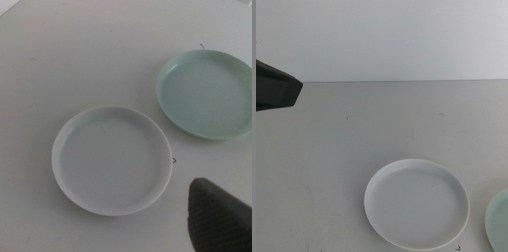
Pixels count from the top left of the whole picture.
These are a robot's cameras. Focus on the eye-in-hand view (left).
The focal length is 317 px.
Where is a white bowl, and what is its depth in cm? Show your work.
Location: (113, 160)
Edge pixels: (51, 161), (172, 161)
Span in the image = 172 - 51 = 121 px
Real span ≈ 18.8 cm
Depth = focal length · real span / span in the image = 317 · 18.8 / 121 = 49.3 cm
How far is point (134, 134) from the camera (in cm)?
53.9
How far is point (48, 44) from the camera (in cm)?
67.2
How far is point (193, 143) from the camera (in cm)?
52.6
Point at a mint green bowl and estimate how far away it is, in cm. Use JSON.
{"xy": [213, 94], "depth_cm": 57.1}
